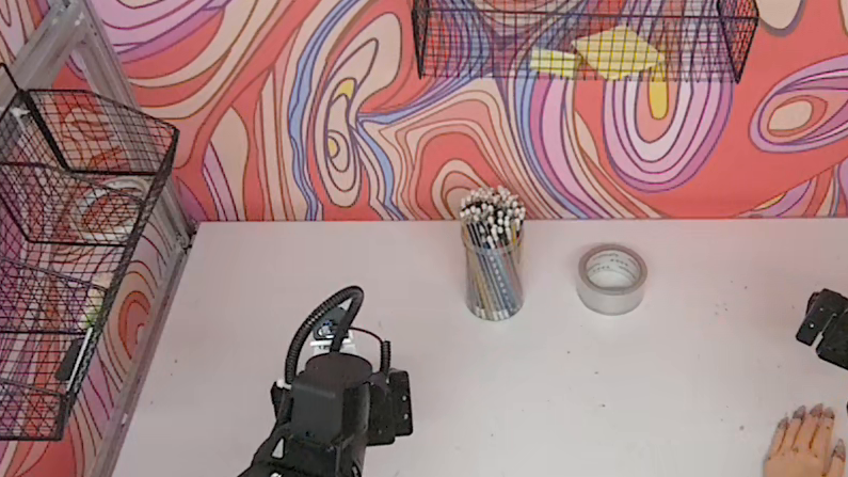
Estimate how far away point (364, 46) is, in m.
1.038
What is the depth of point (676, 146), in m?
1.170
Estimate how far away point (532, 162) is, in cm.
118.8
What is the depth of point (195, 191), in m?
1.217
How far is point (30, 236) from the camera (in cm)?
83.0
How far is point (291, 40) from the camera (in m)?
1.035
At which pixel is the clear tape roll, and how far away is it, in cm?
(609, 277), 115.1 cm
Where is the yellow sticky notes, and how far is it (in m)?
(611, 52), 0.932 m
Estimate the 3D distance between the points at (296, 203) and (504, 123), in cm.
35.8
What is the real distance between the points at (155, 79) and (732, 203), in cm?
87.1
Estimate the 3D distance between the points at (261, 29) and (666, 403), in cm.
71.7
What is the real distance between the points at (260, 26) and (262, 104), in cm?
12.2
